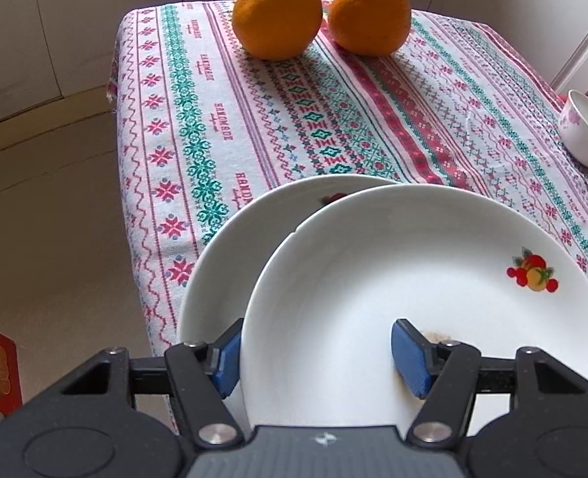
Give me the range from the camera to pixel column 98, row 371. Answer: About 3.3 in.
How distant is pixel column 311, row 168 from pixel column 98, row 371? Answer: That's roughly 7.5 in.
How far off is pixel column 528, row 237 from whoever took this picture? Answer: About 6.4 in from the camera.
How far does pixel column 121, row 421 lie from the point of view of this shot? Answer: Roughly 2.4 in.
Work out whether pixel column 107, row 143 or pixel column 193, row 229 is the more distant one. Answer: Probably pixel column 107, row 143.
